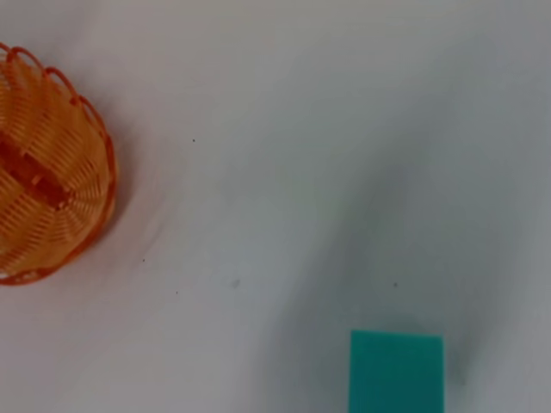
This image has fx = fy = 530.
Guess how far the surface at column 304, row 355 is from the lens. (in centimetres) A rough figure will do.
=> Approx. 30 cm
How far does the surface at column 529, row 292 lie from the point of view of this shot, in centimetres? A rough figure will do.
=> Approx. 29 cm
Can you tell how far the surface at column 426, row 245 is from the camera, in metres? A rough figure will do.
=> Approx. 0.30 m
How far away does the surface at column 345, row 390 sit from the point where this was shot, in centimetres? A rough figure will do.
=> Approx. 30 cm
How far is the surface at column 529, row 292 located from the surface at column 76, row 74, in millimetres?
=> Approx. 299 mm
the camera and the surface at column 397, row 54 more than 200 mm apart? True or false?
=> True
